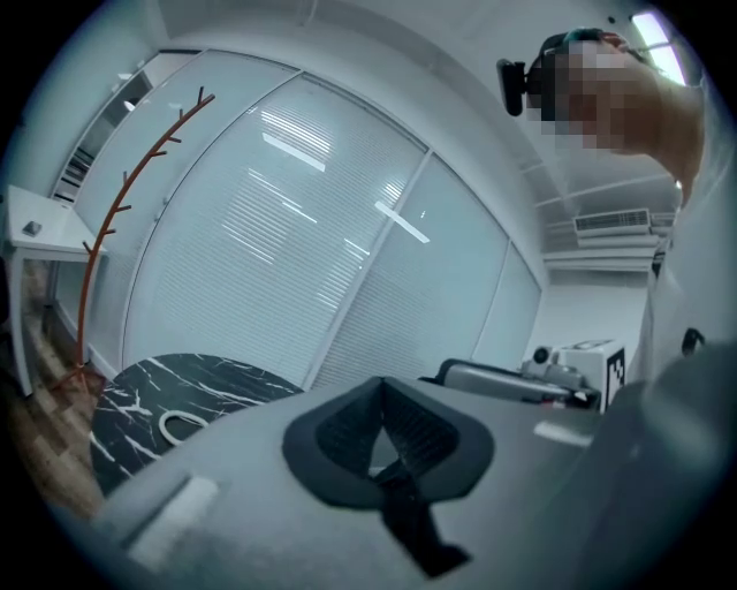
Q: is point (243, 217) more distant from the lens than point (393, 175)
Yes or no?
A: no
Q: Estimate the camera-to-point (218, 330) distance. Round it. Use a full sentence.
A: Point (218, 330) appears at a camera distance of 70 centimeters.
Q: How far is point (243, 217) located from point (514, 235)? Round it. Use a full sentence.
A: The distance separating point (243, 217) and point (514, 235) is roughly 235 centimeters.
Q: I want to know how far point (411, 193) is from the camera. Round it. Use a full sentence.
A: From where the picture was taken, point (411, 193) is about 108 centimeters away.
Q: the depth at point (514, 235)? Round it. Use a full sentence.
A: In camera coordinates, point (514, 235) has a depth of 153 centimeters.
